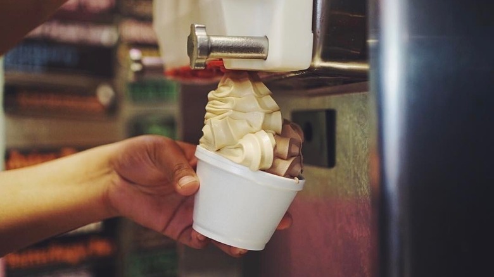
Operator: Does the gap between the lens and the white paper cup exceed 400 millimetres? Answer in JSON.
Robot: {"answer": true}
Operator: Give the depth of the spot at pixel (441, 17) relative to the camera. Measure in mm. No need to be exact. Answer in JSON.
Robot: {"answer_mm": 513}
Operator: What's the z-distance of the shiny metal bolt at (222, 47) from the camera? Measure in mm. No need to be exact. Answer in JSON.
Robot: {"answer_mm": 576}
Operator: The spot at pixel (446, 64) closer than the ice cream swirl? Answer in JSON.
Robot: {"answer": true}
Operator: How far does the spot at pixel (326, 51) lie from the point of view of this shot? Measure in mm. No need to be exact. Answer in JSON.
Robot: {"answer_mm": 591}
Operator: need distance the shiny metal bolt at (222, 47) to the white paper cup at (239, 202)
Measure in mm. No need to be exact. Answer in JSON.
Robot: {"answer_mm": 130}
